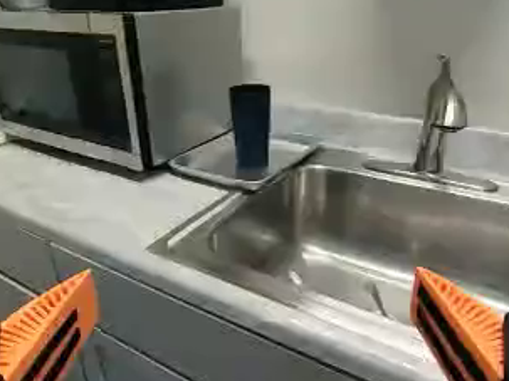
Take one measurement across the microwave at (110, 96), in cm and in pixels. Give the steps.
Physical span ≈ 29.4 cm
Endpoints: (109, 13), (112, 164)
Apparent span = √((112 − 109)² + (164 − 13)²) = 151 px
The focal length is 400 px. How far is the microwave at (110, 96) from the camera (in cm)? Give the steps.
Depth = focal length × physical span ÷ apparent span = 400 × 29.4 ÷ 151 = 77.9 cm
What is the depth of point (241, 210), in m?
0.741
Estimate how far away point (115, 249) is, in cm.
64.4
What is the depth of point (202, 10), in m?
0.843
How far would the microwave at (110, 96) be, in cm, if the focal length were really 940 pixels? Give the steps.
Depth = focal length × physical span ÷ apparent span = 940 × 29.4 ÷ 151 = 183.0 cm
